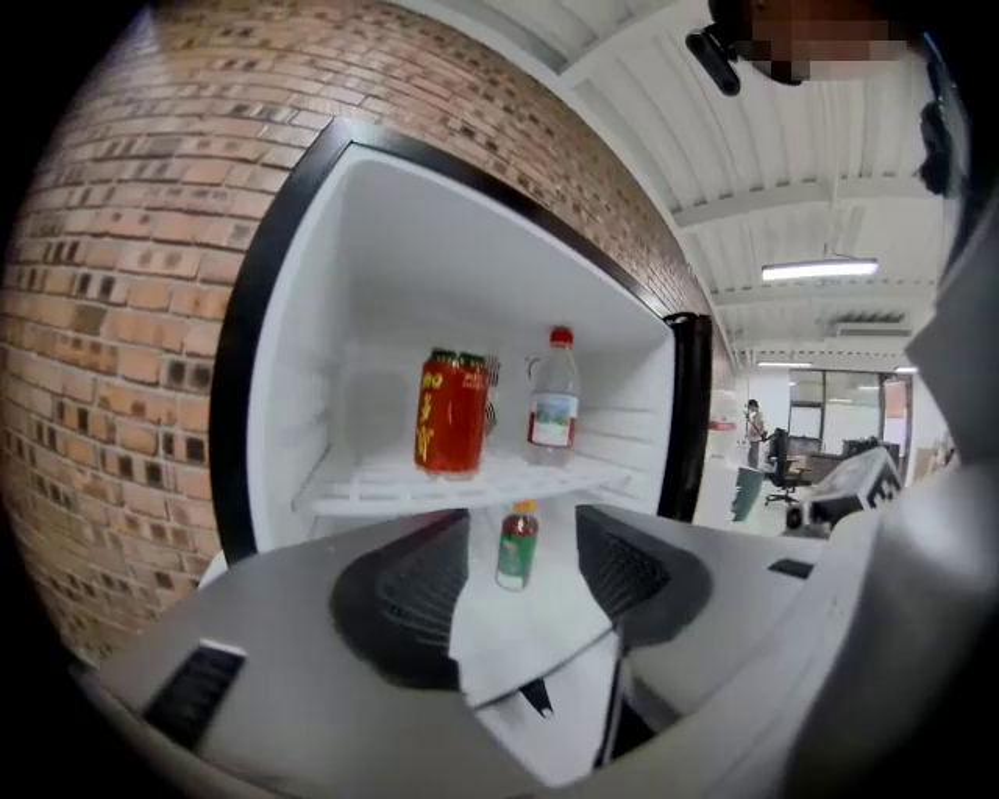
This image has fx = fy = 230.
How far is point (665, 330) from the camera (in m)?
0.277
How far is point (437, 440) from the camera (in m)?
0.199
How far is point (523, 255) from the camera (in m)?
0.173
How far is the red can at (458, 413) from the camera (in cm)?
21.3
